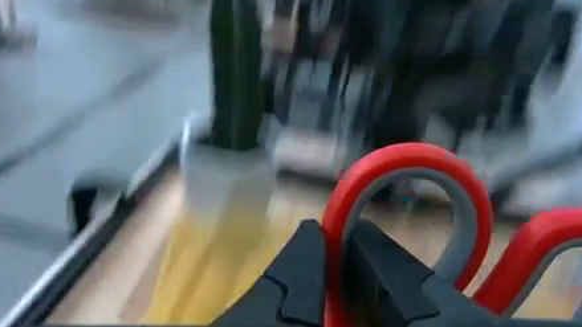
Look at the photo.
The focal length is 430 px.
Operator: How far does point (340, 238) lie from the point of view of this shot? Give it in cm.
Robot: 9.4 centimeters
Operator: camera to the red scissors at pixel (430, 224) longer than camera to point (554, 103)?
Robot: No
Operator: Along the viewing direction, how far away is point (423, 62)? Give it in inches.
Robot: 13.0 inches
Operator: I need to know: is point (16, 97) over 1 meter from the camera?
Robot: Yes
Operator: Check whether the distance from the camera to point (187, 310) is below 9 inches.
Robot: No
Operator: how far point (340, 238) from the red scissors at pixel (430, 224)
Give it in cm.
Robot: 67.1 centimeters
